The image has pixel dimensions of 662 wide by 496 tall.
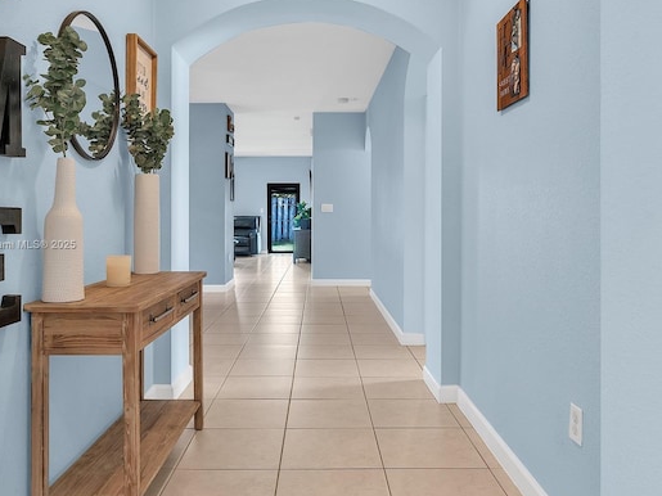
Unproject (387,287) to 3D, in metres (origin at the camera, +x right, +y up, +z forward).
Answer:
(0.57, -0.40, 5.57)

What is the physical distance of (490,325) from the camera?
2462 mm

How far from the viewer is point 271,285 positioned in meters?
8.28

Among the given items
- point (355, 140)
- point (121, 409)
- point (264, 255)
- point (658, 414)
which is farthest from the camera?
point (264, 255)

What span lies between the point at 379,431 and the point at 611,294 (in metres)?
1.64

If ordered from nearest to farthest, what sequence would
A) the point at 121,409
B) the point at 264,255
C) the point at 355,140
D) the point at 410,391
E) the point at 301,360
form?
the point at 121,409 → the point at 410,391 → the point at 301,360 → the point at 355,140 → the point at 264,255

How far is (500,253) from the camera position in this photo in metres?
2.31

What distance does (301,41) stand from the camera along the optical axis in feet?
15.9

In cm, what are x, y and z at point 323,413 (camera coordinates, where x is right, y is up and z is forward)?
(-4, -87, 290)

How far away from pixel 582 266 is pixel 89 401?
1.86m

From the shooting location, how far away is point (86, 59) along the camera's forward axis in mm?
2183

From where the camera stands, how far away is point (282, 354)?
415cm

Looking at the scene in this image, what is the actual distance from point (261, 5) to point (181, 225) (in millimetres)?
1320

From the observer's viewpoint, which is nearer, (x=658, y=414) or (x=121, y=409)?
(x=658, y=414)

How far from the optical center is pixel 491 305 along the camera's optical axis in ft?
8.00

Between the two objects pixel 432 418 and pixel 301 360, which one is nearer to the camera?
pixel 432 418

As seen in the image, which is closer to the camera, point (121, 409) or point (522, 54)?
point (522, 54)

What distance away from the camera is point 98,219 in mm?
2290

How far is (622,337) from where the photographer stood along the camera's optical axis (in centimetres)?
122

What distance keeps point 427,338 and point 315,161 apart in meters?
5.11

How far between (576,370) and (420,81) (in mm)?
3195

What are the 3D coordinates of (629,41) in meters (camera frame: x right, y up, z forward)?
(0.63, 0.44, 1.17)

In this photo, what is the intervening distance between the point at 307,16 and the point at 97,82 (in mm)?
1398
